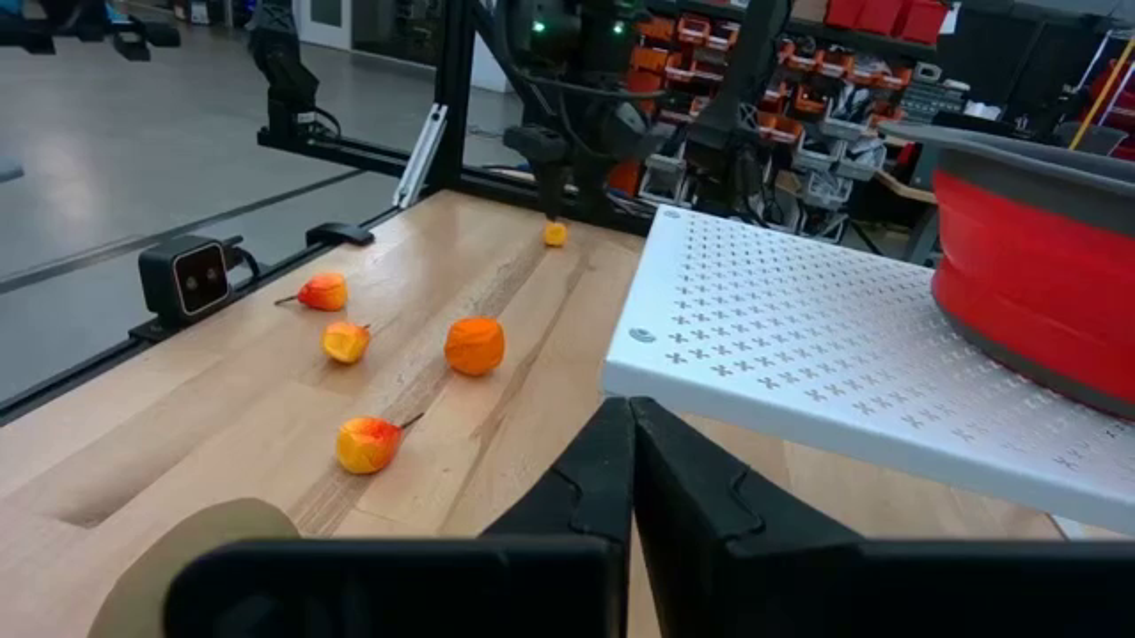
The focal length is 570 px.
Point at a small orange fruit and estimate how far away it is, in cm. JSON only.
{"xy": [474, 342], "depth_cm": 39.1}
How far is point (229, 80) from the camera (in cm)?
498.9
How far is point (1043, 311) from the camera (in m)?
0.218
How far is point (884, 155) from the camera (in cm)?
231.4
